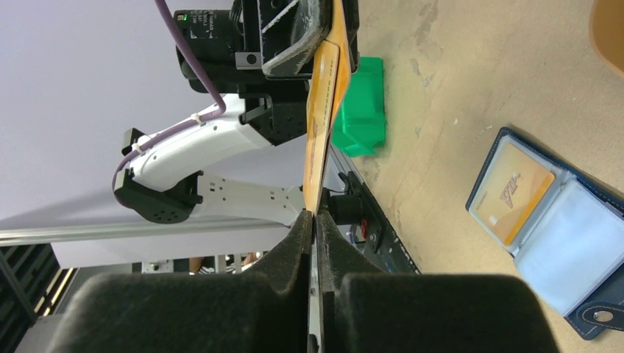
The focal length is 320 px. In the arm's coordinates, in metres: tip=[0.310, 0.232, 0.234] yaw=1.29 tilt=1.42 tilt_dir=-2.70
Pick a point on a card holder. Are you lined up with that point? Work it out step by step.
Card holder: pixel (597, 303)
Going straight down, the gripper lands: right of the picture
Offset right in the picture ≈ -0.003 m
Offset up in the picture ≈ -0.064 m
Picture right, in the arm's axes = (cos(yaw), sin(yaw)) = (cos(1.29), sin(1.29)) = (0.277, 0.961)
Picture up, in the arm's axes = (-sin(yaw), cos(yaw)) = (-0.961, 0.277)
Move = offset right · picture right + offset up · picture up = -0.003 · (0.277, 0.961) + (-0.064) · (-0.961, 0.277) = (0.061, -0.021) m
Goal = tip + move = (0.310, 0.232) + (0.061, -0.021) = (0.371, 0.211) m
Length of the move = √(0.061² + (-0.021)²) = 0.065 m
Lined up (within 0.02 m)? 0.065 ≥ 0.02, so no
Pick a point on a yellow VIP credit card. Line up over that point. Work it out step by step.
Yellow VIP credit card: pixel (332, 64)
Going straight down, the gripper lands: right of the picture
Offset right in the picture ≈ 0.022 m, ignoring height (the point only appears left of the landing spot because of the viewpoint)
Offset up in the picture ≈ 0.062 m
Picture right, in the arm's axes = (cos(yaw), sin(yaw)) = (cos(1.29), sin(1.29)) = (0.277, 0.961)
Picture up, in the arm's axes = (-sin(yaw), cos(yaw)) = (-0.961, 0.277)
Move = offset right · picture right + offset up · picture up = 0.022 · (0.277, 0.961) + 0.062 · (-0.961, 0.277) = (-0.053, 0.038) m
Goal = tip + move = (0.310, 0.232) + (-0.053, 0.038) = (0.257, 0.270) m
Length of the move = √((-0.053)² + 0.038²) = 0.065 m
Lined up to begin with (within 0.02 m)? 0.065 ≥ 0.02, so no
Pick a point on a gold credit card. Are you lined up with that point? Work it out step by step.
Gold credit card: pixel (514, 187)
Going straight down, the gripper lands: right of the picture
Offset right in the picture ≈ -0.096 m
Offset up in the picture ≈ 0.000 m
Picture right, in the arm's axes = (cos(yaw), sin(yaw)) = (cos(1.29), sin(1.29)) = (0.277, 0.961)
Picture up, in the arm's axes = (-sin(yaw), cos(yaw)) = (-0.961, 0.277)
Move = offset right · picture right + offset up · picture up = -0.096 · (0.277, 0.961) + 0.000 · (-0.961, 0.277) = (-0.027, -0.092) m
Goal = tip + move = (0.310, 0.232) + (-0.027, -0.092) = (0.283, 0.140) m
Length of the move = √((-0.027)² + (-0.092)²) = 0.096 m
Lined up (within 0.02 m)? 0.096 ≥ 0.02, so no
